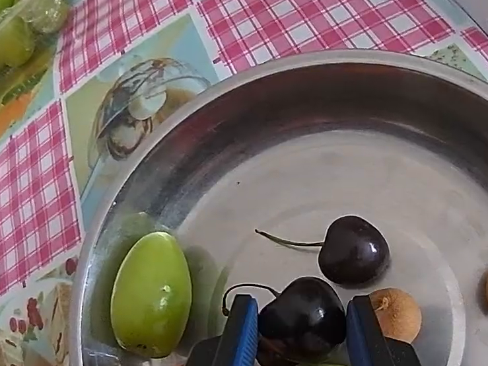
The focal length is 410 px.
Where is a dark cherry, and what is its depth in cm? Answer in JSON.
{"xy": [302, 319], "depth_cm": 11.7}
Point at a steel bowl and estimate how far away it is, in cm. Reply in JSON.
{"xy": [421, 104], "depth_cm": 17.0}
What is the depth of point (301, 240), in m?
0.187
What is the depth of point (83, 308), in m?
0.170
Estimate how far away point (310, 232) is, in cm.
18.6
